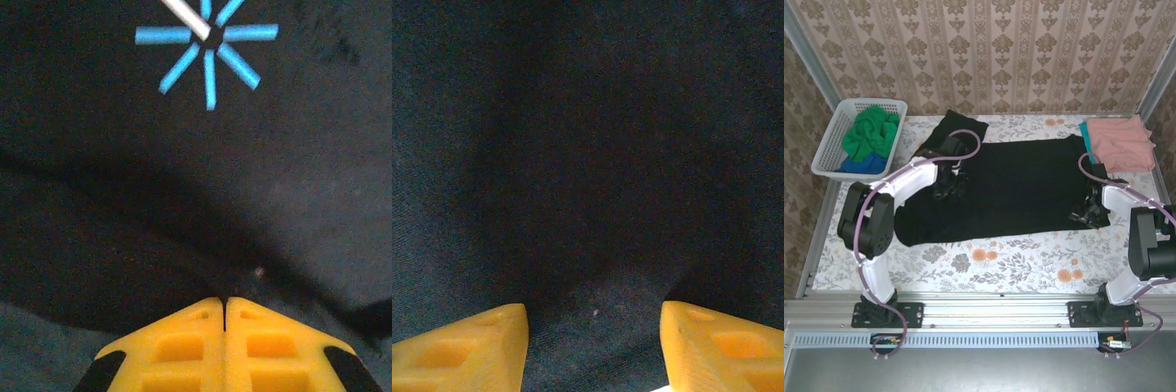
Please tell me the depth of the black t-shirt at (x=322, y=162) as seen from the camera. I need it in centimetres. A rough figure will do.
14

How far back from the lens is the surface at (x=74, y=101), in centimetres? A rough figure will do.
13

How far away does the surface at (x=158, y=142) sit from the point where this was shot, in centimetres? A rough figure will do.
13

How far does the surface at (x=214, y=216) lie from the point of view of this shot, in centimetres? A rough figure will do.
14

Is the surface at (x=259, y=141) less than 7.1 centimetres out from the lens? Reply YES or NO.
NO

